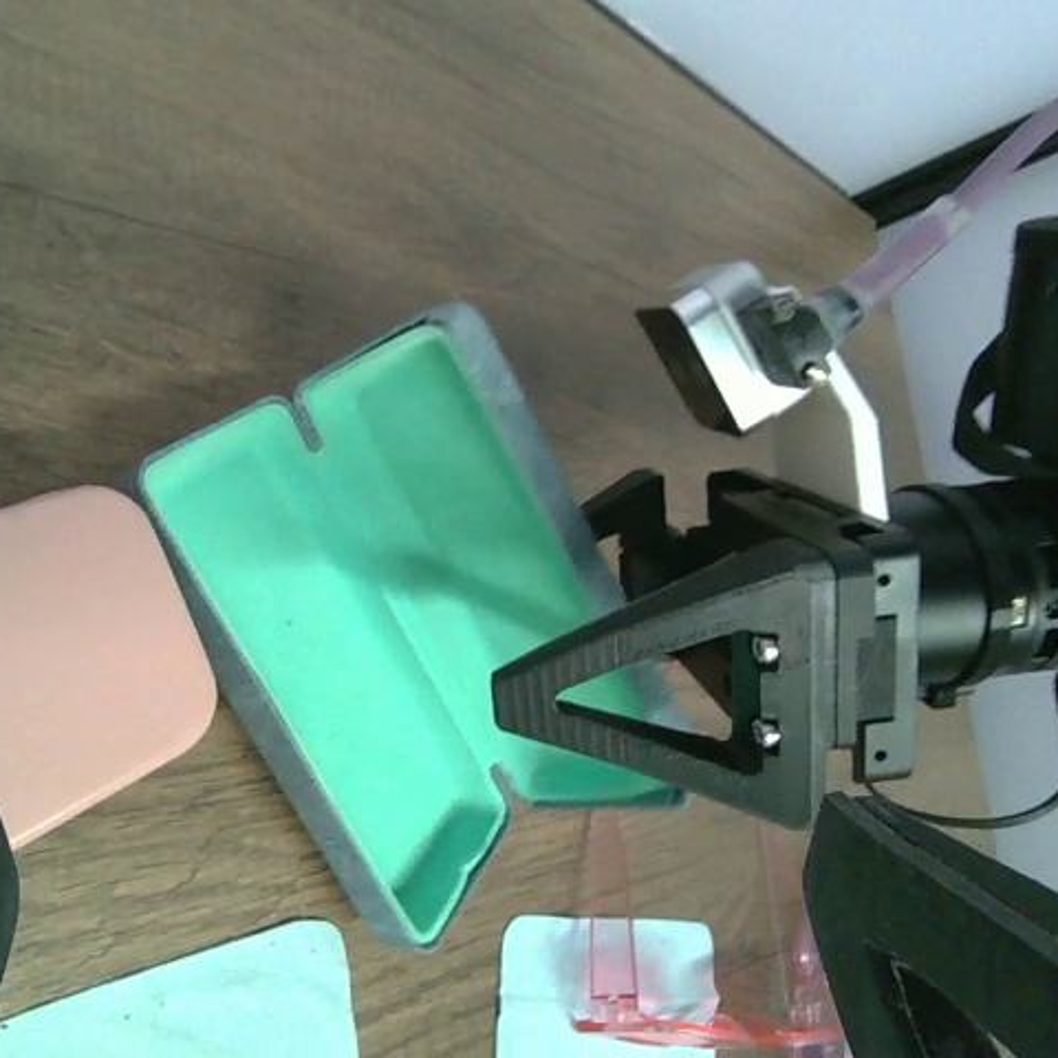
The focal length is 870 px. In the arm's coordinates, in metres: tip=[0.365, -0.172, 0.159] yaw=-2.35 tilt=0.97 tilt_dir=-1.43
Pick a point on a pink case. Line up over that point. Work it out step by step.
Pink case: at (7, 660)
Spot straight below the gripper: (42, 824)
Offset right in the picture: about -0.011 m
Offset up in the picture: about 0.034 m
Picture right, in the arm's axes = (cos(yaw), sin(yaw)) = (cos(-2.35), sin(-2.35)) = (-0.703, -0.711)
Picture up, in the arm's axes = (-sin(yaw), cos(yaw)) = (0.711, -0.703)
Move = offset right * picture right + offset up * picture up = -0.011 * (-0.703, -0.711) + 0.034 * (0.711, -0.703) = (0.032, -0.016) m
New position = tip + move = (0.365, -0.172) + (0.032, -0.016) = (0.397, -0.188) m
Distance to move = sqrt(0.032^2 + (-0.016)^2) = 0.036 m
Lined up to begin with (within 0.02 m)? 0.036 >= 0.02, so no
